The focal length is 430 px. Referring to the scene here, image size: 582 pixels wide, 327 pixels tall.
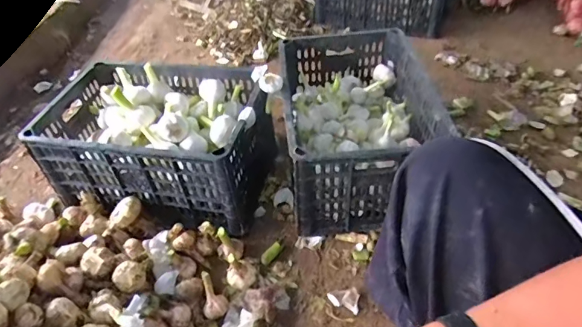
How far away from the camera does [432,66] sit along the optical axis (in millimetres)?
1296

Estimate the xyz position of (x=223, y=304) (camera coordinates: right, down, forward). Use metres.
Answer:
(-0.120, 0.251, 0.761)

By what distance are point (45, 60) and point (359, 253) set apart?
1.198 m

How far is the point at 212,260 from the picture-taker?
2.766 feet

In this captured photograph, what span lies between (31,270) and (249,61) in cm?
86.5

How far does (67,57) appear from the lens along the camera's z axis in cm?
146.1

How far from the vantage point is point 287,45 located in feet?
3.275

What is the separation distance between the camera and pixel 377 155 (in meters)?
0.729

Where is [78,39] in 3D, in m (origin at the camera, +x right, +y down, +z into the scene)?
(-0.745, -0.436, 1.509)

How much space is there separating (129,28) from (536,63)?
1410mm

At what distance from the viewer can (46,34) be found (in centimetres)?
142.9

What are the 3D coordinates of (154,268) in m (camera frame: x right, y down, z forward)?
(-0.256, 0.197, 0.807)

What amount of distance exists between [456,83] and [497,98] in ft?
0.388

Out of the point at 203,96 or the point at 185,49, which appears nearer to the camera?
the point at 203,96

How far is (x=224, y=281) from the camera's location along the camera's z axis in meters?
0.825

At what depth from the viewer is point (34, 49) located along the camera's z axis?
1375 mm

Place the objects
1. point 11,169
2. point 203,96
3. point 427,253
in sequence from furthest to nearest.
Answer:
1. point 11,169
2. point 203,96
3. point 427,253

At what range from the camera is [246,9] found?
143.8cm

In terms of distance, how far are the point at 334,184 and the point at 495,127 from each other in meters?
0.559

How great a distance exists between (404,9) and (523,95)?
428 millimetres

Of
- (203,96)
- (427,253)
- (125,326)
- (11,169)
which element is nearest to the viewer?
(427,253)

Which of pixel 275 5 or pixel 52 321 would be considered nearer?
pixel 52 321
